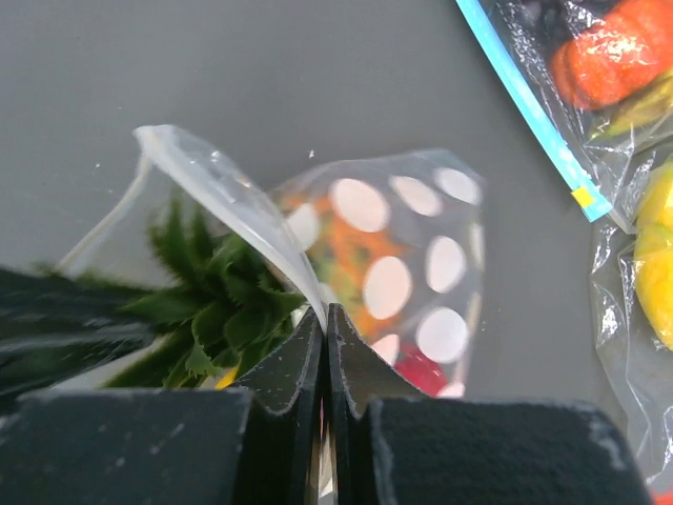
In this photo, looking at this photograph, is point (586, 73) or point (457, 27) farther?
point (457, 27)

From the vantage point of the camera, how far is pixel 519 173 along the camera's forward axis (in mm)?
315

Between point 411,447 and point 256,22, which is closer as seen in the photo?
point 411,447

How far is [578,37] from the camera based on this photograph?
268 millimetres

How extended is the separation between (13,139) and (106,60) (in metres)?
0.088

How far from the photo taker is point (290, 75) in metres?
0.309

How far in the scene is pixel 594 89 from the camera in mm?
273

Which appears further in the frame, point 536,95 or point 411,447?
point 536,95

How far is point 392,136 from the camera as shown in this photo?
1.022 ft

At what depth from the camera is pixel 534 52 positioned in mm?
286

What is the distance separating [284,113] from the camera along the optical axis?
0.308 meters

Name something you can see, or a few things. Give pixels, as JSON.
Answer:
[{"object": "clear white-dotted zip-top bag", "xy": [405, 263]}]

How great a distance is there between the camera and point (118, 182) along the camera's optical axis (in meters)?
0.298

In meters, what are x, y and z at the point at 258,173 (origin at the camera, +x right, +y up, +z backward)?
(-0.058, 0.061, -0.305)

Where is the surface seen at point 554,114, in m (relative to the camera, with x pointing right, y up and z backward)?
(0.155, 0.101, -0.290)

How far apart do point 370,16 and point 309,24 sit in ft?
0.156

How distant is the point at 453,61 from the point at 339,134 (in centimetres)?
10.7

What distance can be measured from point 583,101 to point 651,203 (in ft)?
0.290
